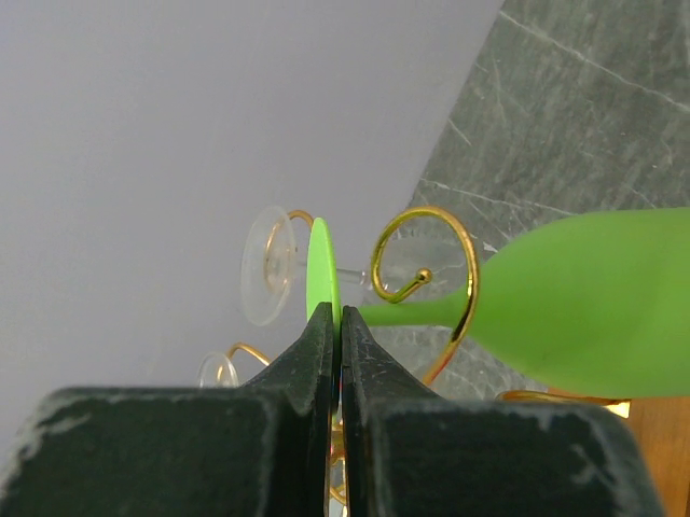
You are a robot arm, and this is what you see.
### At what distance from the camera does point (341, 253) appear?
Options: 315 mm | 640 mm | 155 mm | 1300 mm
640 mm

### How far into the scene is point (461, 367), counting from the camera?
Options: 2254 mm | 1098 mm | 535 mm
535 mm

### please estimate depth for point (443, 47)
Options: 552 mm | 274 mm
552 mm

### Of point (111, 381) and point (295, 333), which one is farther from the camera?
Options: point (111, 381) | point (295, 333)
point (295, 333)

